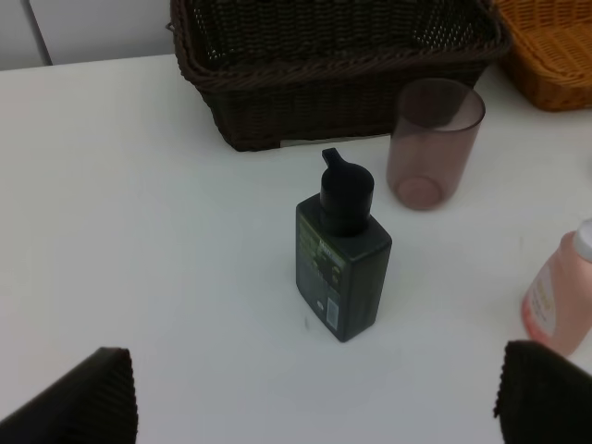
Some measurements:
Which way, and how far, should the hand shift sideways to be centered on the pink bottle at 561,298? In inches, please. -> 7 inches right
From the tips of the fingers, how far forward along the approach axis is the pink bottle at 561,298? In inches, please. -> 9 inches
